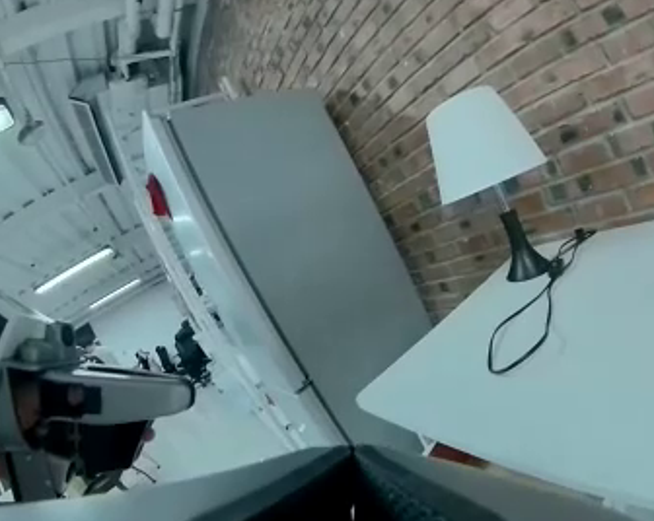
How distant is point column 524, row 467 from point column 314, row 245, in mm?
743 mm
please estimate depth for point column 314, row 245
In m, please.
0.855 m
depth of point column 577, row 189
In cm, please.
52.6 cm
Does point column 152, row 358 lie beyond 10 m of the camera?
no
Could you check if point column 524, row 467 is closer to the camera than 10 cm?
no
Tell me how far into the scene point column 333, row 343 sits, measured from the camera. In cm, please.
81.2 cm
